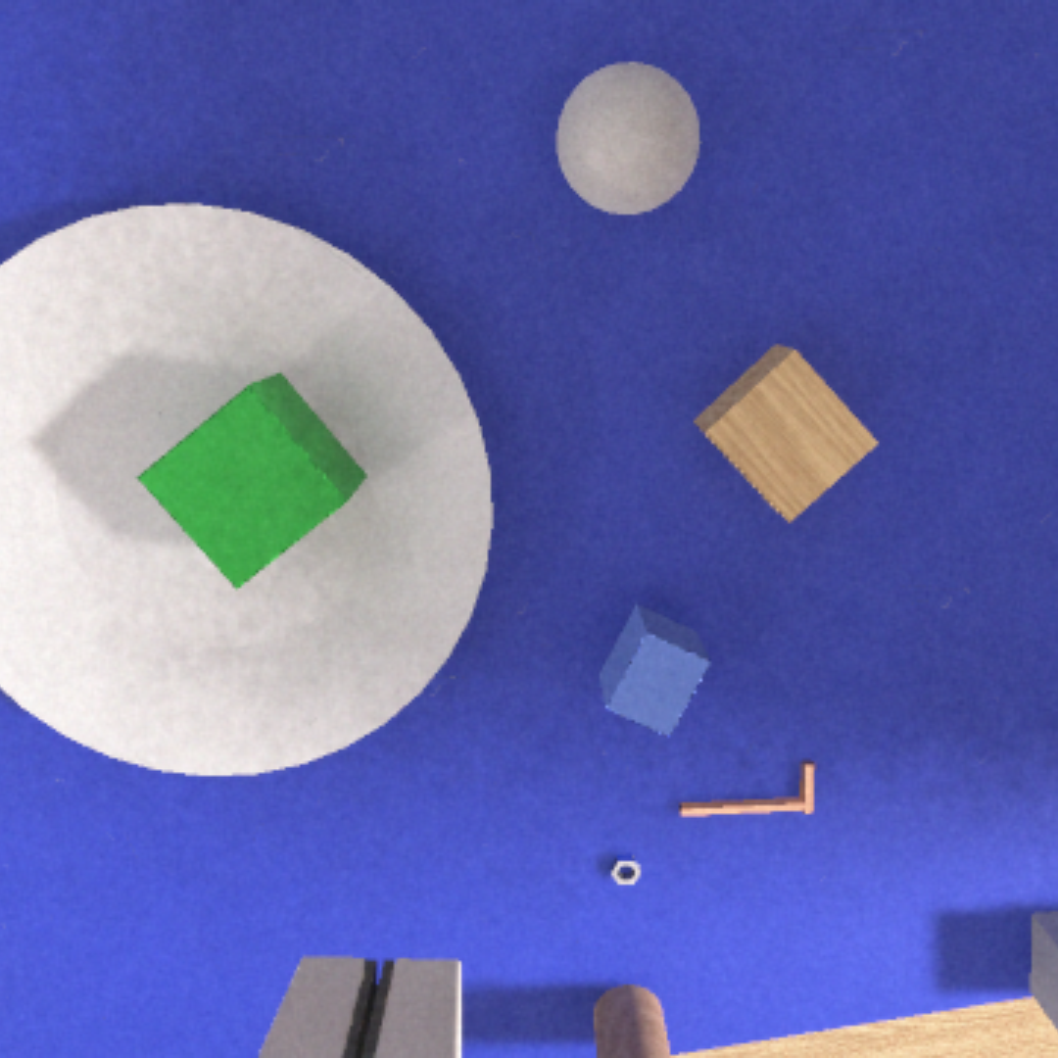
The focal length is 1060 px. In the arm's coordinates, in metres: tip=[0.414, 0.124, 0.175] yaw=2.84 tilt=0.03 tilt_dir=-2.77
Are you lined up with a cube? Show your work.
Cube: at (254, 477)
Going straight down, the gripper lands at: (472, 532)
Gap right in the image: about -0.064 m
Gap up in the image: about 0.023 m
Image right, in the arm's axes = (cos(yaw), sin(yaw)) = (cos(2.84), sin(2.84)) = (-0.955, 0.297)
Image up, in the arm's axes = (-sin(yaw), cos(yaw)) = (-0.297, -0.955)
Move = gap right * image right + gap up * image up = -0.064 * (-0.955, 0.297) + 0.023 * (-0.297, -0.955) = (0.054, -0.041) m
Goal = tip + move = (0.414, 0.124) + (0.054, -0.041) = (0.468, 0.083) m
Length of the move = sqrt(0.054^2 + (-0.041)^2) = 0.068 m
Lined up (within 0.02 m)? 0.068 >= 0.02, so no
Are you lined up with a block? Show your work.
Block: at (653, 671)
Going straight down, the gripper lands at: (472, 532)
Gap right in the image: about 0.060 m
Gap up in the image: about -0.042 m
Image right, in the arm's axes = (cos(yaw), sin(yaw)) = (cos(2.84), sin(2.84)) = (-0.955, 0.297)
Image up, in the arm's axes = (-sin(yaw), cos(yaw)) = (-0.297, -0.955)
Move = gap right * image right + gap up * image up = 0.060 * (-0.955, 0.297) + (-0.042) * (-0.297, -0.955) = (-0.045, 0.058) m
Goal = tip + move = (0.414, 0.124) + (-0.045, 0.058) = (0.369, 0.182) m
Length of the move = sqrt((-0.045)^2 + 0.058^2) = 0.073 m
Lined up (within 0.02 m)? 0.073 >= 0.02, so no
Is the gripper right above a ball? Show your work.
Ball: at (627, 139)
Going straight down, the gripper lands at: (472, 532)
Gap right in the image: about 0.043 m
Gap up in the image: about 0.120 m
Image right, in the arm's axes = (cos(yaw), sin(yaw)) = (cos(2.84), sin(2.84)) = (-0.955, 0.297)
Image up, in the arm's axes = (-sin(yaw), cos(yaw)) = (-0.297, -0.955)
Move = gap right * image right + gap up * image up = 0.043 * (-0.955, 0.297) + 0.120 * (-0.297, -0.955) = (-0.077, -0.102) m
Goal = tip + move = (0.414, 0.124) + (-0.077, -0.102) = (0.337, 0.022) m
Length of the move = sqrt((-0.077)^2 + (-0.102)^2) = 0.128 m
Lined up (within 0.02 m)? 0.128 >= 0.02, so no
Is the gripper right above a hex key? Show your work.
Hex key: at (756, 806)
Going straight down, the gripper lands at: (472, 532)
Gap right in the image: about 0.104 m
Gap up in the image: about -0.104 m
Image right, in the arm's axes = (cos(yaw), sin(yaw)) = (cos(2.84), sin(2.84)) = (-0.955, 0.297)
Image up, in the arm's axes = (-sin(yaw), cos(yaw)) = (-0.297, -0.955)
Move = gap right * image right + gap up * image up = 0.104 * (-0.955, 0.297) + (-0.104) * (-0.297, -0.955) = (-0.068, 0.130) m
Goal = tip + move = (0.414, 0.124) + (-0.068, 0.130) = (0.346, 0.254) m
Length of the move = sqrt((-0.068)^2 + 0.130^2) = 0.147 m
Lined up (within 0.02 m)? 0.147 >= 0.02, so no
